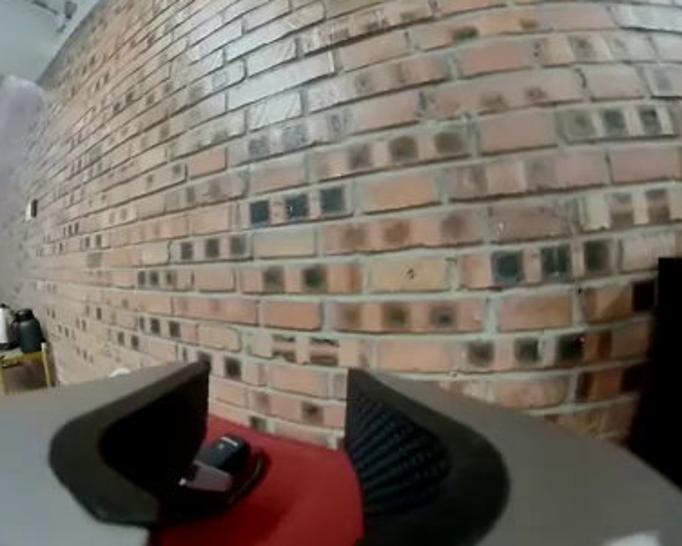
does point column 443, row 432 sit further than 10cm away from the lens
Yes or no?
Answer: no
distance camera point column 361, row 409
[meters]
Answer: The camera is 0.090m from point column 361, row 409.
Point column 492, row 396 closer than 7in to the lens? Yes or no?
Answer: no
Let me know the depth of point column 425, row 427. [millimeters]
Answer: Looks like 62mm.
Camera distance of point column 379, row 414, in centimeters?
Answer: 8.0cm from the camera.
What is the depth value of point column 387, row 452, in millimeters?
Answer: 76mm from the camera.
